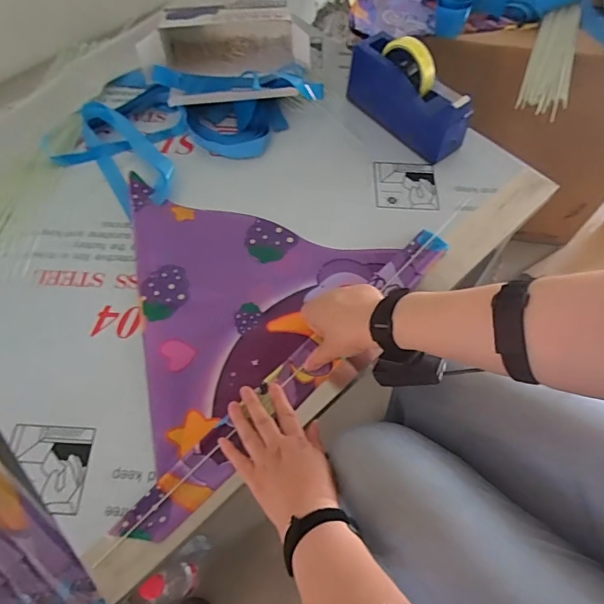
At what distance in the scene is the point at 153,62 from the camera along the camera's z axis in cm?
72.0

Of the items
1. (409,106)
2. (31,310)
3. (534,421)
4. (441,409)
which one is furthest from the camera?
(409,106)

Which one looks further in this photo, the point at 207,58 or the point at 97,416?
the point at 207,58

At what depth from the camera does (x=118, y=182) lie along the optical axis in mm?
679

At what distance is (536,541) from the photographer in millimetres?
415

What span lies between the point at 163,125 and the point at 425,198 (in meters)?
0.432

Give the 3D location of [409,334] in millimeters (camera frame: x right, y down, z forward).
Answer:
(101, 31, 436)

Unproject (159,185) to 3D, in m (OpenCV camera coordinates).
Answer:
(-0.208, -0.170, 0.672)

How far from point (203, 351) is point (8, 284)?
28.0 cm

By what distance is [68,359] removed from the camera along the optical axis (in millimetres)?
562

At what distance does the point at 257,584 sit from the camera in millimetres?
868

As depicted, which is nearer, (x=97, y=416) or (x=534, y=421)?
(x=534, y=421)

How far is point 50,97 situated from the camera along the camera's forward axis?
2.456ft

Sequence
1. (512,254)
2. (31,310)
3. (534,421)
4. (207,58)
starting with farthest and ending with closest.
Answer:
(512,254)
(207,58)
(31,310)
(534,421)

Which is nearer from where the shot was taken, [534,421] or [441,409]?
[534,421]

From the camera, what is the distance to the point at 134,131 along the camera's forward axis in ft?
2.355

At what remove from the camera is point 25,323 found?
58.3cm

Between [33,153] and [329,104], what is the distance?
1.533 feet

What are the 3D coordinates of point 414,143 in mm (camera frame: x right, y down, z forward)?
(173, -243, 710)

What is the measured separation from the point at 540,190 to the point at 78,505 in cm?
72.6

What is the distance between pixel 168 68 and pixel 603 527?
0.815 meters

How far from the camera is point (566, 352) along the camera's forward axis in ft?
1.060

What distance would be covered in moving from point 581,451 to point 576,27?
723mm
